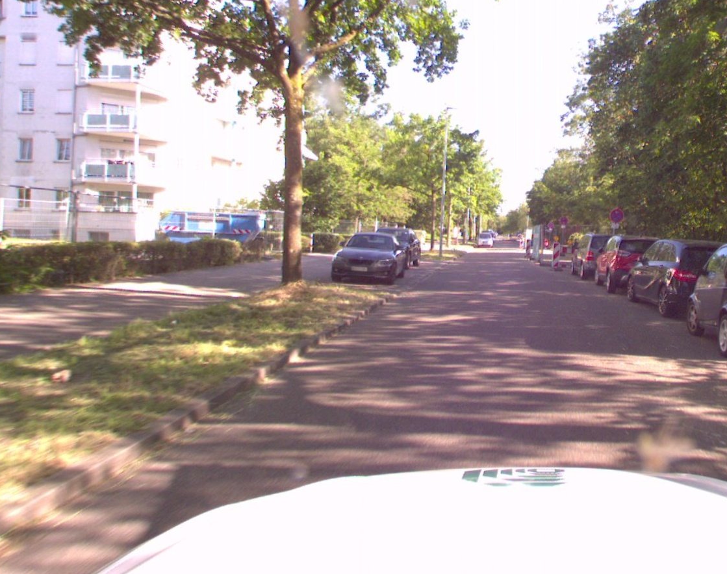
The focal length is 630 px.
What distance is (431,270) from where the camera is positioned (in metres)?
24.8

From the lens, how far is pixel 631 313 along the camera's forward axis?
11715 mm

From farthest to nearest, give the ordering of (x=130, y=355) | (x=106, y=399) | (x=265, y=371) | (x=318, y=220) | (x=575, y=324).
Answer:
(x=318, y=220) → (x=575, y=324) → (x=130, y=355) → (x=265, y=371) → (x=106, y=399)

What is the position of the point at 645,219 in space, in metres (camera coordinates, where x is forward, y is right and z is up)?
(27.24, 13.22, 3.05)

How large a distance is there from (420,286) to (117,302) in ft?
26.2

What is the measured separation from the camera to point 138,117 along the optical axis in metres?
37.9

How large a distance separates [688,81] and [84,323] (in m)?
12.2

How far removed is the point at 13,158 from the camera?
134ft

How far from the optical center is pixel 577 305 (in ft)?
42.2

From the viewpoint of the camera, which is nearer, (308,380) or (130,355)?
(308,380)

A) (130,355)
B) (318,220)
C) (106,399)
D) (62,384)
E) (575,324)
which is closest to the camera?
(106,399)

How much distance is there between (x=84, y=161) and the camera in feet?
130

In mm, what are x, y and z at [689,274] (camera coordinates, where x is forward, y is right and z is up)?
(10778, 6102, 185)

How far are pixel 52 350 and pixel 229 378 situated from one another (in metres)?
2.68

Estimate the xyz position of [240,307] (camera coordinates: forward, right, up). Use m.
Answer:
(11.59, -1.92, -0.31)

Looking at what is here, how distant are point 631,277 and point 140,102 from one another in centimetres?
3436

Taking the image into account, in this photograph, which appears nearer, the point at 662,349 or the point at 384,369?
the point at 384,369

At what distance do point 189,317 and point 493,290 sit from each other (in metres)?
8.67

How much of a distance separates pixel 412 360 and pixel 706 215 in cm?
2189

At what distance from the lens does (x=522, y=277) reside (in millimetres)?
20830

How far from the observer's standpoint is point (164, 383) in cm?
652

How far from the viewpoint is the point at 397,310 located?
12765mm
